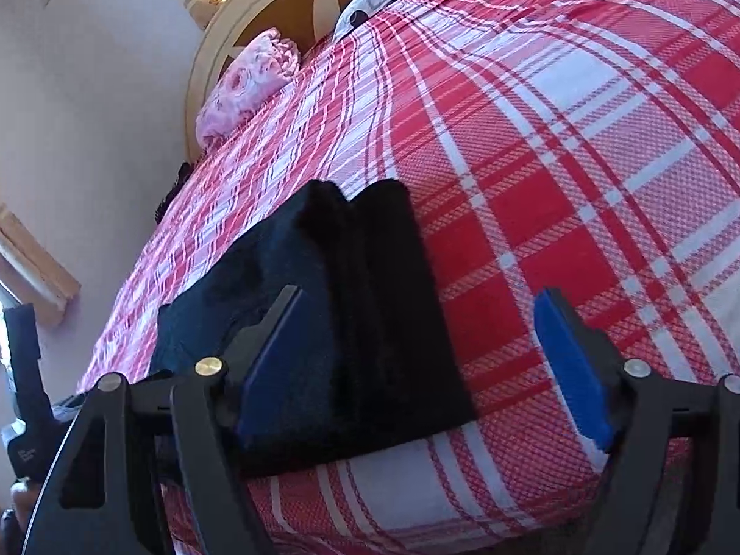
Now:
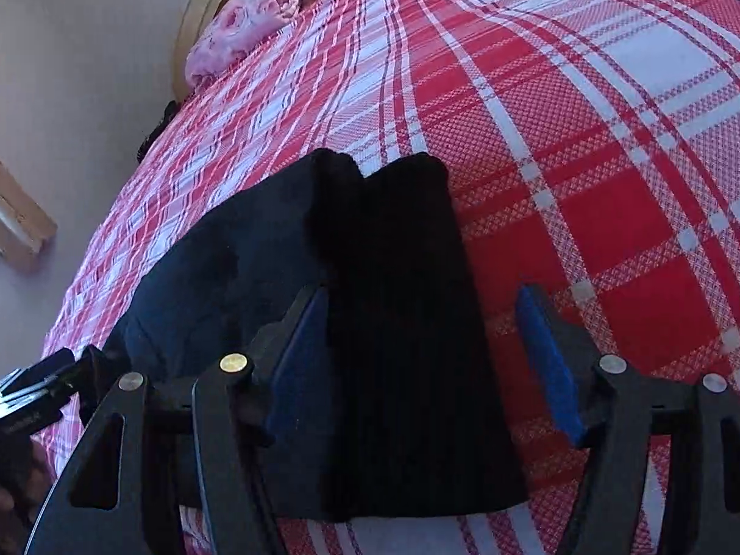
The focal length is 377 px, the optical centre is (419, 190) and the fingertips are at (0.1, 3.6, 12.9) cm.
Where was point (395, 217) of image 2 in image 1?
[369, 223]
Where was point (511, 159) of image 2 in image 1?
[455, 175]
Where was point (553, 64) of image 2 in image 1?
[490, 99]
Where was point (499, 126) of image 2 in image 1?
[447, 152]
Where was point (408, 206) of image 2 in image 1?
[378, 216]
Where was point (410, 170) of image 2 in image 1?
[380, 191]
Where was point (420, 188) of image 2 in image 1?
[389, 203]
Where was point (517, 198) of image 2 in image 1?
[459, 203]
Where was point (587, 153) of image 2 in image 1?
[510, 163]
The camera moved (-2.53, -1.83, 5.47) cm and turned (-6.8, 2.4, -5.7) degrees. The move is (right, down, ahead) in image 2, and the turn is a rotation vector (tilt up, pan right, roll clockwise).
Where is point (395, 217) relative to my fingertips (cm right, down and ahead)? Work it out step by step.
In image 1: (369, 223)
Lens distortion: small
With the camera's turn undone = (369, 223) rotated by (6.8, -2.4, 5.7) degrees = (352, 172)
Parallax in y = 172 - 217 = -45 px
Pixels from centre = 172 - 190 = -18 px
Depth = (focal length * move down - pixels from centre * move ahead) / parallax = (377 * (-1.83) - (-18) * 5.47) / (-45) = (-689.91 - (-98.46)) / (-45) = -591.45 / (-45) = 13.1 cm
Right of the camera = (x - centre x) * depth / focal length = (395 - 419) * 13.1 / 377 = -0.8 cm
Down from the camera = (y - centre y) * depth / focal length = (217 - 190) * 13.1 / 377 = 0.9 cm
From the fingertips = (right, down, depth) - fingertips = (-0.8, 0.9, 13.1) - (0.1, 3.6, 12.9) = (-0.9, -2.7, 0.2) cm
If I closed now, would that point be between the fingertips? no
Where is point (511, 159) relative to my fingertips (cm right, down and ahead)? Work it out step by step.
In image 1: (455, 175)
Lens distortion: small
With the camera's turn undone = (455, 175) rotated by (6.8, -2.4, 5.7) degrees = (443, 133)
Parallax in x = 443 - 511 = -68 px
Pixels from centre = 443 - 419 = 24 px
Depth = (focal length * move right - pixels from centre * move ahead) / parallax = (377 * (-2.53) - 24 * 5.47) / (-68) = (-953.81 - 131.28) / (-68) = -1085.09 / (-68) = 16.0 cm
Right of the camera = (x - centre x) * depth / focal length = (511 - 419) * 16.0 / 377 = 3.9 cm
Down from the camera = (y - centre y) * depth / focal length = (159 - 190) * 16.0 / 377 = -1.3 cm
From the fingertips = (right, down, depth) - fingertips = (3.9, -1.3, 16.0) - (0.1, 3.6, 12.9) = (3.8, -4.9, 3.1) cm
If I closed now, would that point be between the fingertips? no
